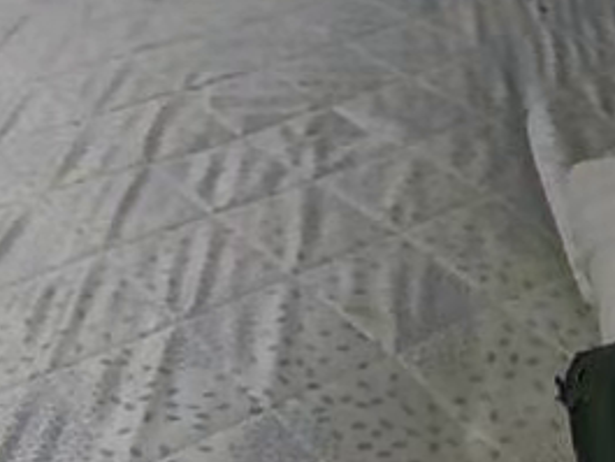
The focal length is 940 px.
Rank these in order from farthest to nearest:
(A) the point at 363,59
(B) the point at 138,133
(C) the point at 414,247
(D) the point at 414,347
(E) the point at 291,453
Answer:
(A) the point at 363,59 → (B) the point at 138,133 → (C) the point at 414,247 → (D) the point at 414,347 → (E) the point at 291,453

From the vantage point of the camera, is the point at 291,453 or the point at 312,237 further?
the point at 312,237

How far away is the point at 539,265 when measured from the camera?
28.04 inches

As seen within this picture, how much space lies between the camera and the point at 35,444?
1.775ft

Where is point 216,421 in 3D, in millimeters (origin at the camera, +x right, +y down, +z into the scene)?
(-55, 116, 565)

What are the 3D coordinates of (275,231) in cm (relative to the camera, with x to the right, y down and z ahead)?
(-2.6, 0.1, 73.1)

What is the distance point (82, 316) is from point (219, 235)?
5.30 inches

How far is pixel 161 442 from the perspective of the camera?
0.549m

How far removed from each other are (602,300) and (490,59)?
44.5 cm

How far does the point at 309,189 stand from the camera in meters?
0.781

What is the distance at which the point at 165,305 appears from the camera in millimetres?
653

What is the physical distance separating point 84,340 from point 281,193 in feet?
0.736

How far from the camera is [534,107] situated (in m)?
0.904

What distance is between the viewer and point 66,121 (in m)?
0.857

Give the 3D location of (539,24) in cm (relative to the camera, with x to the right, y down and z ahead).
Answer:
(23.5, -20.9, 104.1)

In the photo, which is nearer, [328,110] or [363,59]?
[328,110]

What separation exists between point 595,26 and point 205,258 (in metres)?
0.545

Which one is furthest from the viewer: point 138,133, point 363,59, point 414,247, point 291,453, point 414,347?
point 363,59

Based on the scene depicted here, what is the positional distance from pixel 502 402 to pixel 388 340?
85 mm

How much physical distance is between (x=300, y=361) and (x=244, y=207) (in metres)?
0.180

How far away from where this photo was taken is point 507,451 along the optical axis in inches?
22.23

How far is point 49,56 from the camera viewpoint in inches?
37.98

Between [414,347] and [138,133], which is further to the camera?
[138,133]
